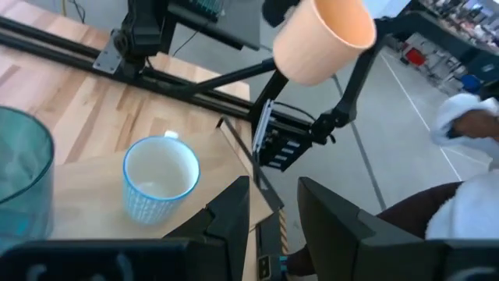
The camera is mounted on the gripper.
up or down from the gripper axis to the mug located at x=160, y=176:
Down
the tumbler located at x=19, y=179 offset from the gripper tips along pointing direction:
10.8 centimetres
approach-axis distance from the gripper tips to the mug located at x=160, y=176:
21.9 centimetres
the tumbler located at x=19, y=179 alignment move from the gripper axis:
Left by 22.5 centimetres, down by 5.5 centimetres
